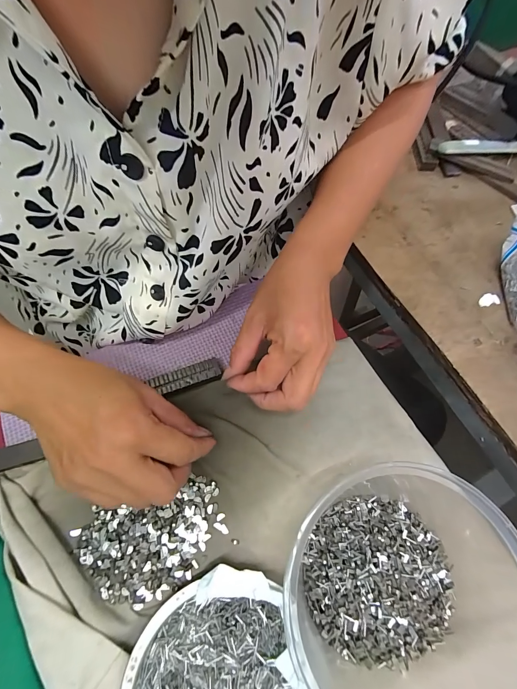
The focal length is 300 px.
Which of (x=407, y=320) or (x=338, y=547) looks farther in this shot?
(x=407, y=320)

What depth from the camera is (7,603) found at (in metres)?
0.169

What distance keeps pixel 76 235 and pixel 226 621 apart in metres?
0.274

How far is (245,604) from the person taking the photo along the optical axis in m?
0.184

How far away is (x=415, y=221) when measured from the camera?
1.061 feet

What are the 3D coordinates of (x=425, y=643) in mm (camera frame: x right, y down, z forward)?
(109, 195, 161)

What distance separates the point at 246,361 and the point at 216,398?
48 millimetres

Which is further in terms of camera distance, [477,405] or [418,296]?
[418,296]

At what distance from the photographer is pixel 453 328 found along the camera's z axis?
0.263m

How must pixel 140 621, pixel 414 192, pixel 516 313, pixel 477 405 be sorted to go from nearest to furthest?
pixel 140 621 < pixel 477 405 < pixel 516 313 < pixel 414 192

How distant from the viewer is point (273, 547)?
20.3 cm

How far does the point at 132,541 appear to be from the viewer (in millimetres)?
198

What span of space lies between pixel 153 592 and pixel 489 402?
0.958ft

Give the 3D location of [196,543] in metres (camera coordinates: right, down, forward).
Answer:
(-0.045, 0.150, 0.202)

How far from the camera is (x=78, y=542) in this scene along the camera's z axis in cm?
20.2

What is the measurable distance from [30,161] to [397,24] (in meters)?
0.211

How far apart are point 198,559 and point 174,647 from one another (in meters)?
0.051

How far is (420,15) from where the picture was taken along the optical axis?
186 mm

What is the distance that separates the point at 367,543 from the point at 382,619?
4.3 centimetres

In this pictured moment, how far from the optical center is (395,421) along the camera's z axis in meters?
0.254

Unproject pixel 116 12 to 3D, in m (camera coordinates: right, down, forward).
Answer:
(-0.059, -0.136, 0.150)

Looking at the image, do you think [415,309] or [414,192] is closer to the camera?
[415,309]

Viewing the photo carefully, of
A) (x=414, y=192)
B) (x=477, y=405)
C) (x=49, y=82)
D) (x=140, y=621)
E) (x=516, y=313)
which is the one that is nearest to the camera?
(x=49, y=82)
